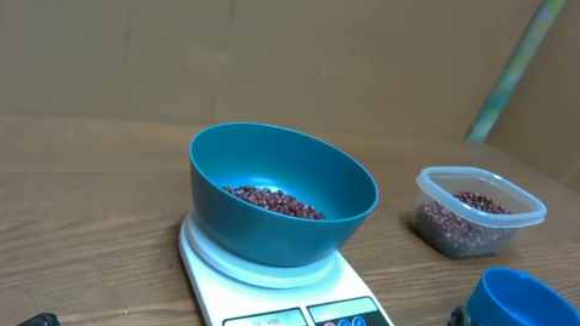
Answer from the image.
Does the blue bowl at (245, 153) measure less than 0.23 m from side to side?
Yes
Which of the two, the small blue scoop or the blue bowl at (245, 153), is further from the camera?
The more distant is the blue bowl.
